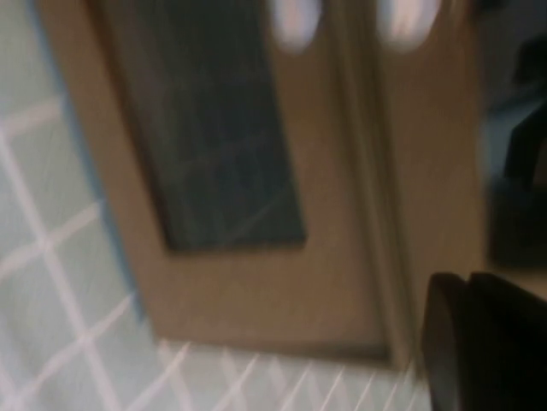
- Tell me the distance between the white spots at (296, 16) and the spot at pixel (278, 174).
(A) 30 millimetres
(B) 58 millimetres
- B
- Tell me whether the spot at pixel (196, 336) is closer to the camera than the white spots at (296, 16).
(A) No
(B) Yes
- A
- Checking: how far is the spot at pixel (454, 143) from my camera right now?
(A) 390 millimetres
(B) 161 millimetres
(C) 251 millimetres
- B
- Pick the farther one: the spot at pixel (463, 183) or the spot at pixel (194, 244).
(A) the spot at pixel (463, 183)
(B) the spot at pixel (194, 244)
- B
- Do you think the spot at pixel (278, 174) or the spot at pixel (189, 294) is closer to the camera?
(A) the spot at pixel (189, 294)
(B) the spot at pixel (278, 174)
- B
